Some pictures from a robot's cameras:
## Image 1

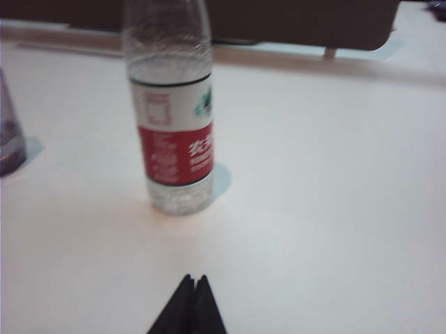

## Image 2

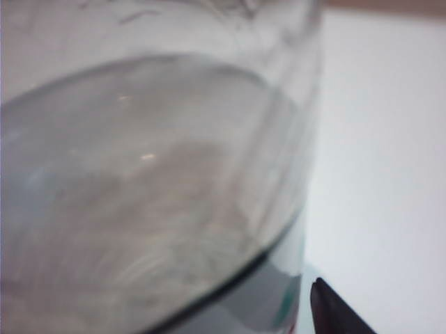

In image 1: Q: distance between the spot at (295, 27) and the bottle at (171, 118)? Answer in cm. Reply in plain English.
That's roughly 49.9 centimetres.
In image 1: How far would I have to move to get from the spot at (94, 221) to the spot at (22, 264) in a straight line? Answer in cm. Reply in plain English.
Close to 6.4 centimetres.
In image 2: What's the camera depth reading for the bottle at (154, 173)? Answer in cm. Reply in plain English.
23.9 centimetres from the camera.
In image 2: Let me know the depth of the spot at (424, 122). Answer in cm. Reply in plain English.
About 23.1 centimetres.
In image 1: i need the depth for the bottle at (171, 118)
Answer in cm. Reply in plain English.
About 24.0 centimetres from the camera.
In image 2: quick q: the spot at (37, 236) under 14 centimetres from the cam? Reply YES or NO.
NO
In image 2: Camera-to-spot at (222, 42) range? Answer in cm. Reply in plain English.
Maybe 38.4 centimetres.
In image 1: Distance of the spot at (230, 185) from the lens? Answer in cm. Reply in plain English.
Somewhere near 33.5 centimetres.
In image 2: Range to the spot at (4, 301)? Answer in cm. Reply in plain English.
I'd say 18.4 centimetres.
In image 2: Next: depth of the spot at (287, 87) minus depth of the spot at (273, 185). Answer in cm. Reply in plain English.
The spot at (287, 87) sits 8.2 centimetres further back.
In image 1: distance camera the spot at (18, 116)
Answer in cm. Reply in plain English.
45.8 centimetres from the camera.
